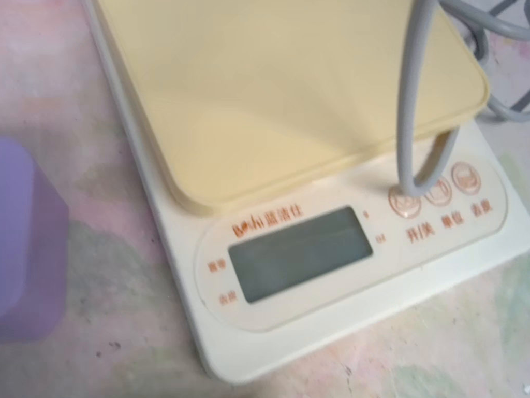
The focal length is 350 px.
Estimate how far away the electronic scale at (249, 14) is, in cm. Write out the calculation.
True span: about 12.4 cm
Opposite edges: (134, 156), (464, 44)
Apparent span = sqrt((464 - 134)^2 + (156 - 44)^2) = 348 px
Distance from the camera = focal length * true span / apparent span = 350 * 12.4 / 348 = 12.5 cm
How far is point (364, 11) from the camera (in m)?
0.128
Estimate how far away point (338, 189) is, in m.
0.117
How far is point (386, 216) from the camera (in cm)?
11.8
